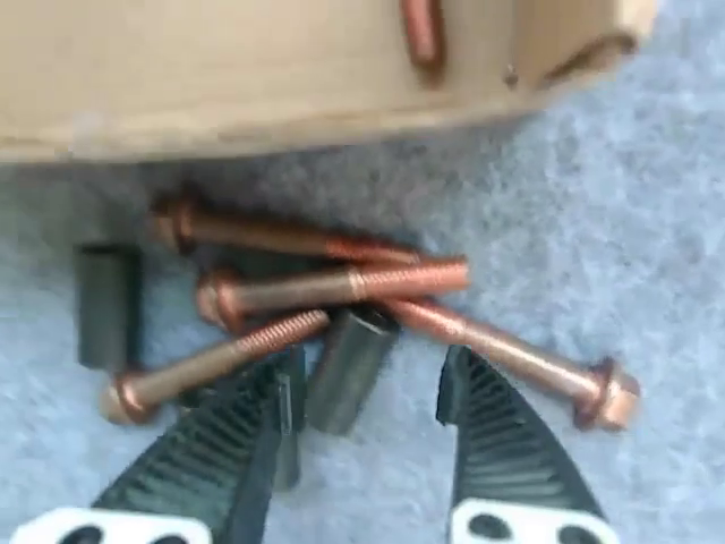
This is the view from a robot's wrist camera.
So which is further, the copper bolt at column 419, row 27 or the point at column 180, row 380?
the point at column 180, row 380
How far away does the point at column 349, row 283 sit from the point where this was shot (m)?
0.137 m
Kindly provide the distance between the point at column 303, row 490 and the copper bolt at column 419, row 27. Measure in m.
0.139 m
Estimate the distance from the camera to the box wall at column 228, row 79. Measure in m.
0.146 m
